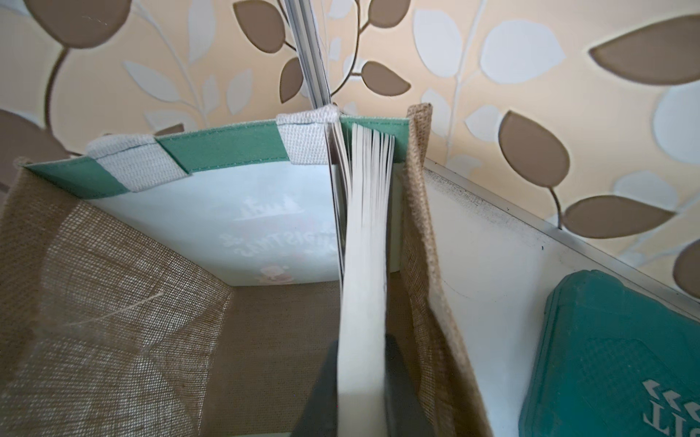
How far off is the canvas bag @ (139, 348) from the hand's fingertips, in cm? 24.5 centimetres
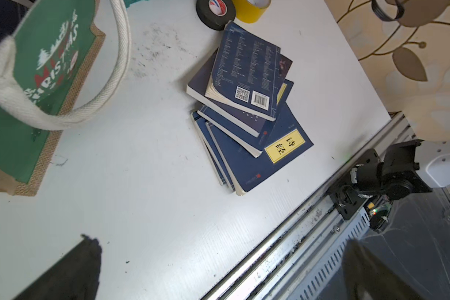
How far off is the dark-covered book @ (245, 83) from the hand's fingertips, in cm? 36.3 centimetres
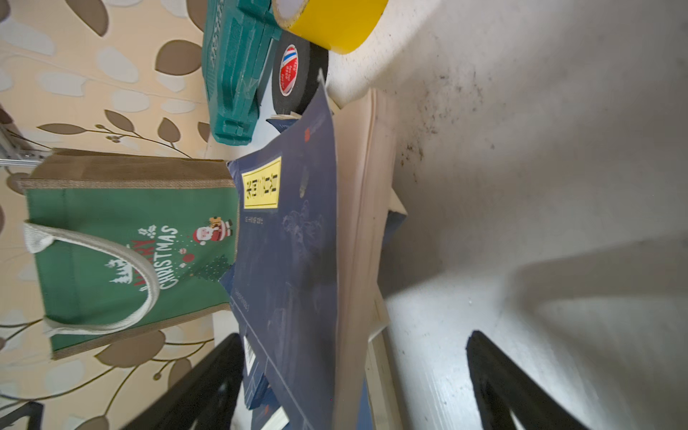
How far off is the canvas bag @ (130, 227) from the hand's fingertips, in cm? 41.9 centimetres
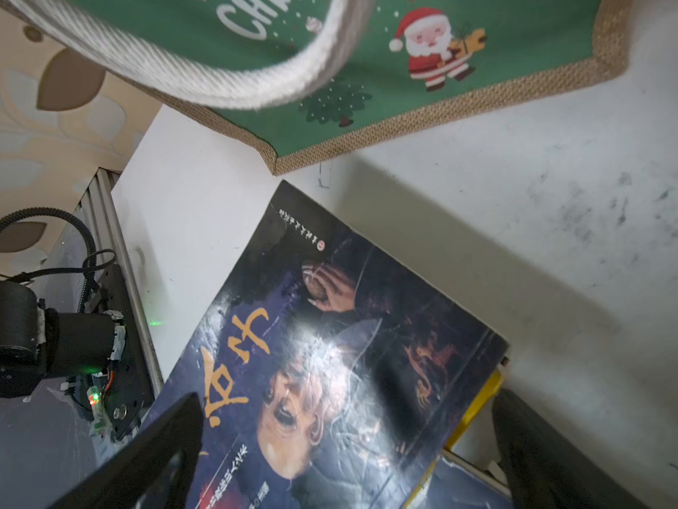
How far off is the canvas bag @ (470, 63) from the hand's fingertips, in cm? 18.7 centimetres
